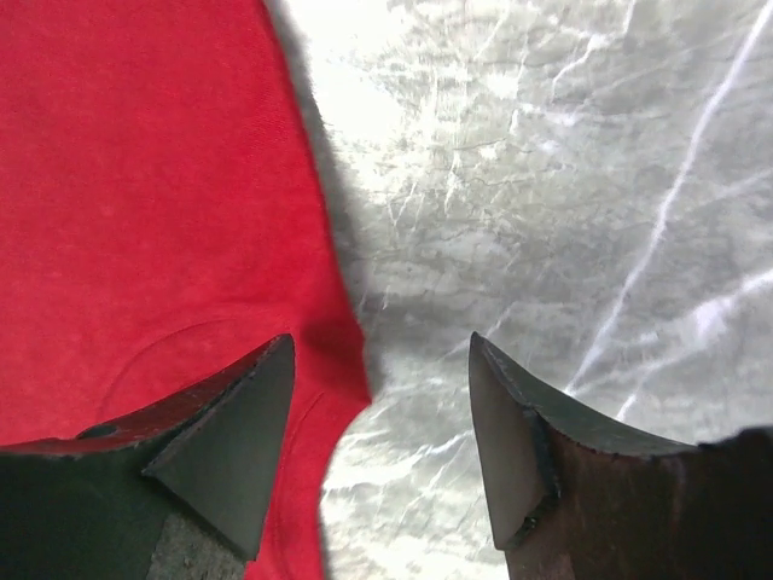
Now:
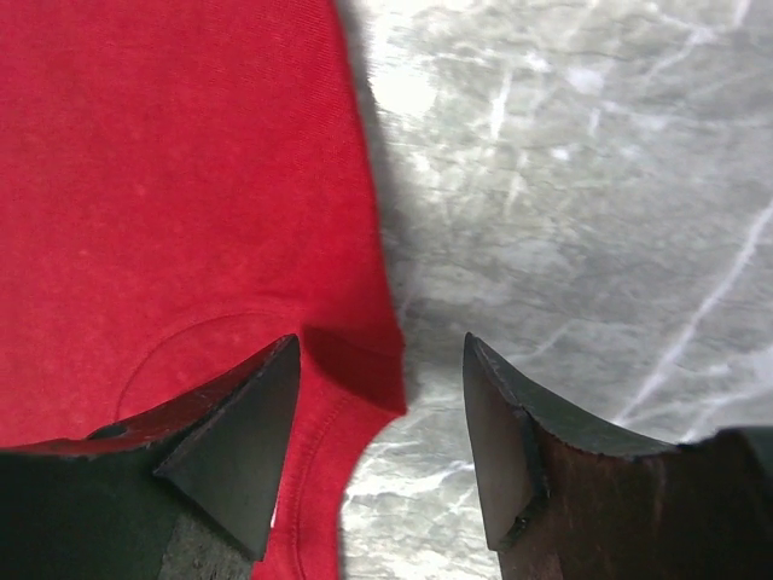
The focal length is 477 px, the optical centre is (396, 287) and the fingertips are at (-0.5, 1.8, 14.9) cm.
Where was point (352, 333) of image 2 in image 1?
[315, 332]
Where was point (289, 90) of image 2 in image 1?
[239, 110]
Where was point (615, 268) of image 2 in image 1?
[547, 252]
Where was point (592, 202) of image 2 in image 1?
[520, 194]
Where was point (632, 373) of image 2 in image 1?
[573, 348]
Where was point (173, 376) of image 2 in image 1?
[150, 387]
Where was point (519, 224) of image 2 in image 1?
[458, 218]
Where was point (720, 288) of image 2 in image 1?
[640, 263]
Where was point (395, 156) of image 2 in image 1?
[341, 164]
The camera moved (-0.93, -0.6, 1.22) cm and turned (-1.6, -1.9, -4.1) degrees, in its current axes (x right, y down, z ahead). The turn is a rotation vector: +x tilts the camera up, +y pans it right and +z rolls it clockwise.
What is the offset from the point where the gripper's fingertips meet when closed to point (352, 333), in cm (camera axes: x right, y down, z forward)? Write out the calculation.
In image 1: (315, 332)
Lens distortion: small
Corrected for the turn = (315, 332) rotated by (1.6, 1.9, 4.1) degrees = (329, 313)
Shift in x = 329 - 352 = -23 px
Pixels from centre = 329 - 396 = -67 px
Depth = (focal length * move right - pixels from centre * move ahead) / shift = (477 * (-0.93) - (-67) * 1.22) / (-23) = (-443.61 - (-81.74)) / (-23) = -361.87 / (-23) = 15.7 cm
Right of the camera = (x - centre x) * depth / focal length = (352 - 396) * 15.7 / 477 = -1.4 cm
Down from the camera = (y - centre y) * depth / focal length = (333 - 287) * 15.7 / 477 = 1.5 cm
From the fingertips = (right, down, depth) - fingertips = (-1.4, 1.5, 15.7) - (-0.5, 1.8, 14.9) = (-0.9, -0.3, 0.8) cm
Is that point where the fingertips would close? maybe
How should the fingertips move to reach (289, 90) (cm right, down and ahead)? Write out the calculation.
In image 1: (239, 110)
Lens distortion: small
Corrected for the turn = (239, 110) rotated by (1.6, 1.9, 4.1) degrees = (268, 86)
Shift in x = 268 - 289 = -21 px
Pixels from centre = 268 - 396 = -128 px
Depth = (focal length * move right - pixels from centre * move ahead) / shift = (477 * (-0.93) - (-128) * 1.22) / (-21) = (-443.61 - (-156.16)) / (-21) = -287.45 / (-21) = 13.7 cm
Right of the camera = (x - centre x) * depth / focal length = (289 - 396) * 13.7 / 477 = -3.1 cm
Down from the camera = (y - centre y) * depth / focal length = (90 - 287) * 13.7 / 477 = -5.7 cm
From the fingertips = (right, down, depth) - fingertips = (-3.1, -5.7, 13.7) - (-0.5, 1.8, 14.9) = (-2.6, -7.5, -1.2) cm
Is that point where the fingertips would close? no
